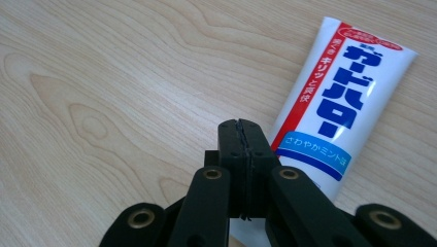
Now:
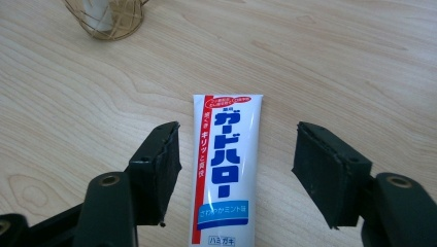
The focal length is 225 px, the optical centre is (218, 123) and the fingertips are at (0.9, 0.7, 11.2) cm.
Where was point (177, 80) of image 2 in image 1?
[257, 14]
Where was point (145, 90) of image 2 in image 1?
[218, 23]
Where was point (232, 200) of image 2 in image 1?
[335, 144]
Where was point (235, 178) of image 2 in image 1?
[348, 123]
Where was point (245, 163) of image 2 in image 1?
[367, 114]
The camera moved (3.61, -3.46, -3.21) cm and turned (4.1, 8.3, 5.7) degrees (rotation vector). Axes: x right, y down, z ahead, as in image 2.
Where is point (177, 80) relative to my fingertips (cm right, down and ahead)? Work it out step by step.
Match in image 1: (257, 14)
Lens distortion: small
Corrected for the turn = (257, 14) rotated by (-4.1, -8.3, -5.7) degrees = (214, 33)
Shift in y = 33 − 80 = -47 px
Pixels from centre = 33 − 123 = -90 px
Depth = (focal length × move down − pixels from centre × move ahead) / shift = (225 × (-3.46) − (-90) × (-3.21)) / (-47) = (-778.5 − 288.9) / (-47) = -1067.4 / (-47) = 22.7 cm
Right of the camera = (x − centre x) × depth / focal length = (177 − 218) × 22.7 / 225 = -4.1 cm
Down from the camera = (y − centre y) × depth / focal length = (80 − 123) × 22.7 / 225 = -4.3 cm
Offset = (right, down, depth) − fingertips = (-4.1, -4.3, 22.7) − (0.9, 0.7, 11.2) = (-5.0, -5.0, 11.5) cm
Between the fingers? no
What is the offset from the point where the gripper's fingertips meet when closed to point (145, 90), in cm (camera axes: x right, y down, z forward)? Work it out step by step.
Match in image 1: (218, 23)
Lens distortion: small
Corrected for the turn = (218, 23) rotated by (-4.1, -8.3, -5.7) degrees = (177, 43)
Shift in y = 43 − 90 = -47 px
Pixels from centre = 43 − 123 = -80 px
Depth = (focal length × move down − pixels from centre × move ahead) / shift = (225 × (-3.46) − (-80) × (-3.21)) / (-47) = (-778.5 − 256.8) / (-47) = -1035.3 / (-47) = 22.0 cm
Right of the camera = (x − centre x) × depth / focal length = (145 − 218) × 22.0 / 225 = -7.1 cm
Down from the camera = (y − centre y) × depth / focal length = (90 − 123) × 22.0 / 225 = -3.2 cm
Offset = (right, down, depth) − fingertips = (-7.1, -3.2, 22.0) − (0.9, 0.7, 11.2) = (-8.0, -3.9, 10.8) cm
Between the fingers? no
